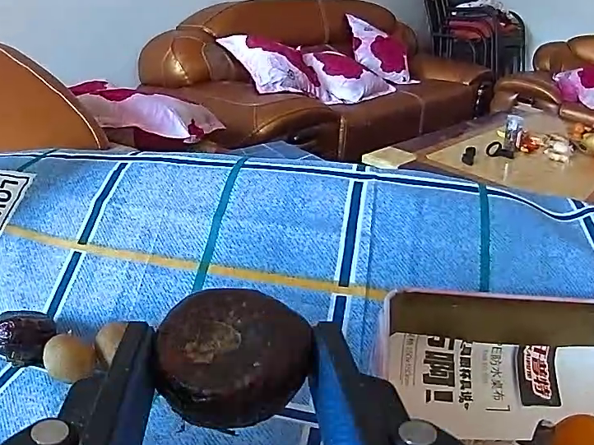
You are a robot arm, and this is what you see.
How broad is the dark brown round fruit located at 233,352 in mm?

35 millimetres wide.

Of the two, the dark wrinkled fruit located at 18,334 and the blue checked cloth, which is closest to the camera?

The dark wrinkled fruit is closer to the camera.

Measure the straight-line distance from the dark brown round fruit located at 233,352 to the dark wrinkled fruit located at 18,334. Measure in mm.

162 millimetres

How far back from the lens is the dark brown round fruit located at 233,352 in mm?

Depth: 106 millimetres.

